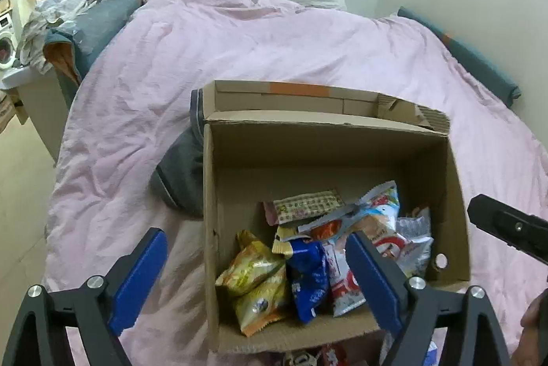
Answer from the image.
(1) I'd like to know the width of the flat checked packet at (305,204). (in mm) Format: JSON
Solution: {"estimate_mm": 29}
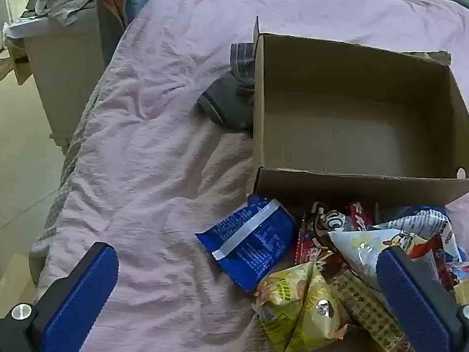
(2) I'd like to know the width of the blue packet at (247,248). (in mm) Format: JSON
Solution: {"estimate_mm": 83}
